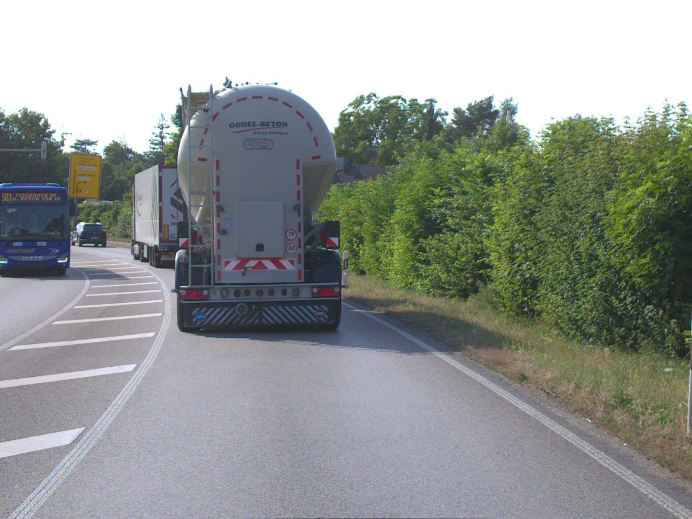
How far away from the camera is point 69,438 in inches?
431

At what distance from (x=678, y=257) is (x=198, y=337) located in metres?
7.32

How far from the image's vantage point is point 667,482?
9269 millimetres

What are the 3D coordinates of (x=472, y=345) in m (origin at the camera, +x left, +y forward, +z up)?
(-1.66, 19.47, -1.12)

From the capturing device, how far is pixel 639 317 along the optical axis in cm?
1948

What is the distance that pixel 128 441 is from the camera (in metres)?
11.0

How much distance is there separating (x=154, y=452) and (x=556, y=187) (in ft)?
53.3

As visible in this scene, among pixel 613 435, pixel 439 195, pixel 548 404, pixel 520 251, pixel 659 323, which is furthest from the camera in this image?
pixel 439 195

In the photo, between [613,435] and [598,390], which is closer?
[613,435]

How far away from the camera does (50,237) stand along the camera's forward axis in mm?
50085

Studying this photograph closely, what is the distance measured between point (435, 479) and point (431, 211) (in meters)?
26.1

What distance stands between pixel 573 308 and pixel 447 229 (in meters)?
12.8

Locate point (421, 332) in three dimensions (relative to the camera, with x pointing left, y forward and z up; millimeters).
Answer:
(-1132, 22401, -1093)

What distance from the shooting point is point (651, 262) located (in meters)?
18.1

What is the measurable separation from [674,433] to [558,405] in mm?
2561

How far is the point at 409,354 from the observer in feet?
61.5

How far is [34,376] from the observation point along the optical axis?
15.7 m

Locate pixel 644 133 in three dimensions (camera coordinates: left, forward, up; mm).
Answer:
(-4650, 23031, 1953)

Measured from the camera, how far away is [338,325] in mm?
22011

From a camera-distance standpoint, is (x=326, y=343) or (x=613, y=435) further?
(x=326, y=343)

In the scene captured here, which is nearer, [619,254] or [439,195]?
[619,254]

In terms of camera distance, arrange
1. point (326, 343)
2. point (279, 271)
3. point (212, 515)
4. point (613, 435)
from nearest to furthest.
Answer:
point (212, 515), point (613, 435), point (326, 343), point (279, 271)

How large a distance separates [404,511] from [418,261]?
28.2 meters
